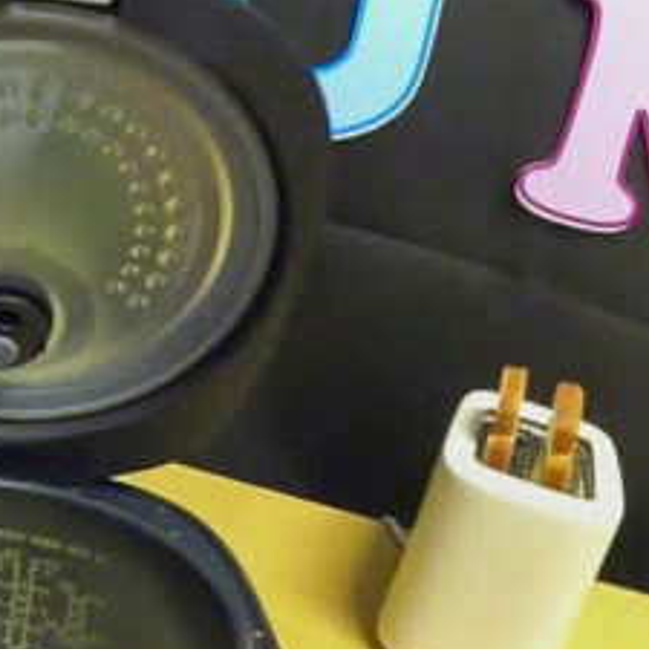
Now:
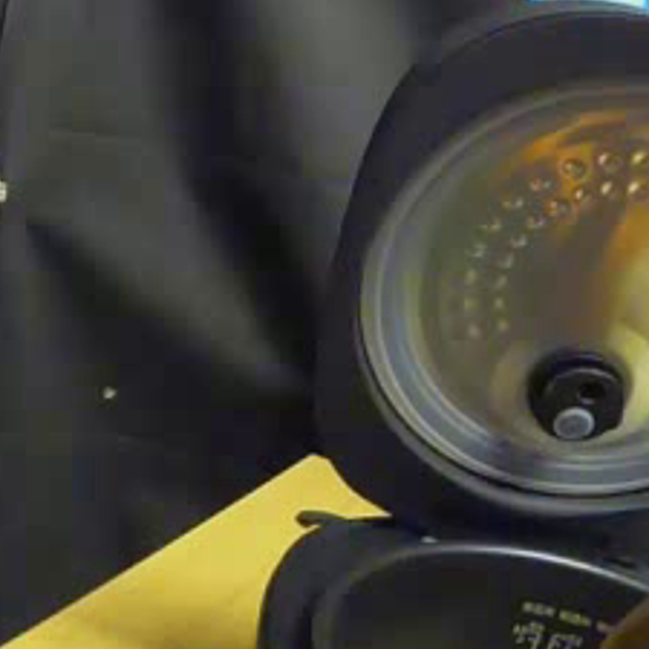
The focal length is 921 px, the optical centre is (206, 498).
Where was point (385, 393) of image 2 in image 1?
out of view
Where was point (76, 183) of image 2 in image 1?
out of view
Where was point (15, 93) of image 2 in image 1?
out of view
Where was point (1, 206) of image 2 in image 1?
out of view
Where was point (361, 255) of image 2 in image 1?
out of view
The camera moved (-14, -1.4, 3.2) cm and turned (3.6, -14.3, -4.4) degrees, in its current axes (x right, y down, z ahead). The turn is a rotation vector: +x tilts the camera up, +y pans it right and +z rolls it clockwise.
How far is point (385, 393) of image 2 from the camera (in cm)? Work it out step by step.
Same point in image 1: out of view, so can't triangulate
Estimated depth ≈ 37.0 cm
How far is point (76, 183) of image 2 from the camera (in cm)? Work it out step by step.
Same point in image 1: out of view, so can't triangulate
Estimated depth ≈ 89.7 cm
